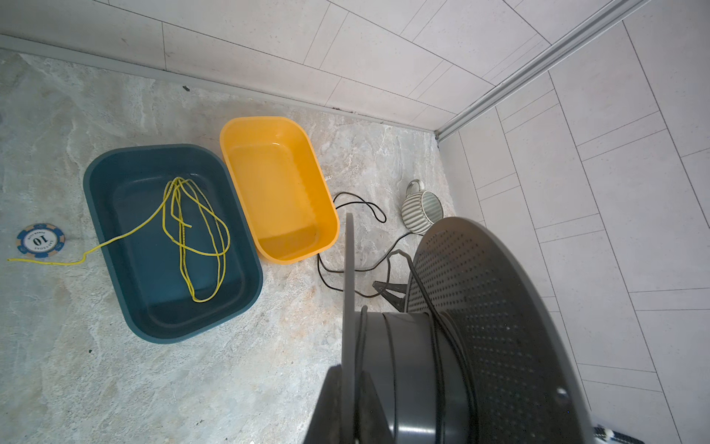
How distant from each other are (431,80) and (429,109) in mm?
124

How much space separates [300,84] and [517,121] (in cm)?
61.0

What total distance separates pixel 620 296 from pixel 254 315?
807 millimetres

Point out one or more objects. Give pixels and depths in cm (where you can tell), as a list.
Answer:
- teal bin (115,199): 34.9 cm
- black cable (372,206)
- dark grey spool (499,326)
- yellow-green cord (199,231)
- yellow bin (284,254)

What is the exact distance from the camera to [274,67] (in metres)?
0.500

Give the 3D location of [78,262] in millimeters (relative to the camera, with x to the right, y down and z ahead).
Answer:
(-339, 31, 318)

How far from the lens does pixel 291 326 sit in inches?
17.54

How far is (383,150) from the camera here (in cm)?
68.6

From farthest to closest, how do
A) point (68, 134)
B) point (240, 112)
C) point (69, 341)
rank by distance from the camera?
point (240, 112)
point (68, 134)
point (69, 341)

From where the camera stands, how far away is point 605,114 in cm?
56.5

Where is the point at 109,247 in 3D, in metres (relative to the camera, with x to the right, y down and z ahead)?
(-0.277, 0.012, 0.294)

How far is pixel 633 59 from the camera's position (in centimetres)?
52.6

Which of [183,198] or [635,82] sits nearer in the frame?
[183,198]

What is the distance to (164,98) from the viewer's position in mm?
422

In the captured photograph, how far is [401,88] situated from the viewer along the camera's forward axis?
0.643 metres

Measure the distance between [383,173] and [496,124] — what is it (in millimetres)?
395

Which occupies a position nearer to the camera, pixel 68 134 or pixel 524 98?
pixel 68 134

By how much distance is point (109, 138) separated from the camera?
1.208 ft
